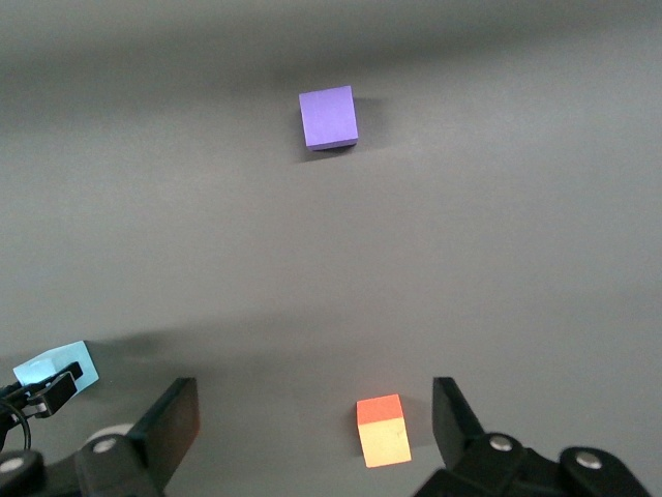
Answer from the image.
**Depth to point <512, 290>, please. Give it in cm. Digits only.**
54.2

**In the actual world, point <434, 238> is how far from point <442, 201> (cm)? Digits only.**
5.0

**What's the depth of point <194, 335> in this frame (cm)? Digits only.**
56.7

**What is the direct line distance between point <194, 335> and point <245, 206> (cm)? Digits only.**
19.9

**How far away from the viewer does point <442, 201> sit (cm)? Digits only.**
52.9

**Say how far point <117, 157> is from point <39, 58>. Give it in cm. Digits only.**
15.9

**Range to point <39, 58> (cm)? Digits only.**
52.0

